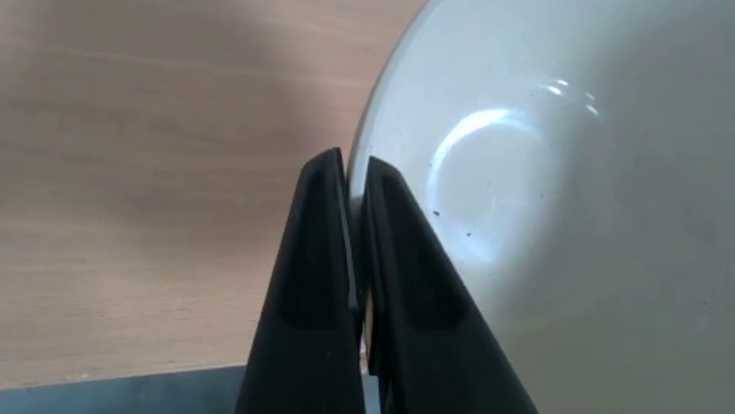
Query: How far away from the viewer does the spot at pixel (341, 91) sit? Roughly is fine.
Result: 27 cm
Query: Work out how far the spot at pixel (210, 31) is from the camera's viewpoint. Roughly is fine.
Result: 24 cm
Query: What depth would a depth sensor at the camera report for the spot at pixel (101, 254)? Roughly is fine.
Result: 19 cm
Query: How far would I have to move to get from the spot at pixel (210, 31) to the spot at pixel (205, 278) in a straight line? Roughly is fine.
Result: 12 cm
Query: Seen from the camera, which is farther off, the spot at pixel (256, 34) or the spot at pixel (229, 235)?
Result: the spot at pixel (256, 34)
Query: i need the depth for the spot at pixel (205, 278)
Roughly is fine.
Result: 20 cm
